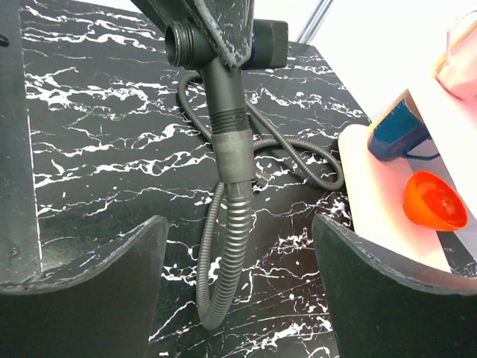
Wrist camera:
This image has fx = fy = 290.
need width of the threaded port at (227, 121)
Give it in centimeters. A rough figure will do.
1

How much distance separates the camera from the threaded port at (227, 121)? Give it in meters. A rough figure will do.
0.15

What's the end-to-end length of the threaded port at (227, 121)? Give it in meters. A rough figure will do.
0.02

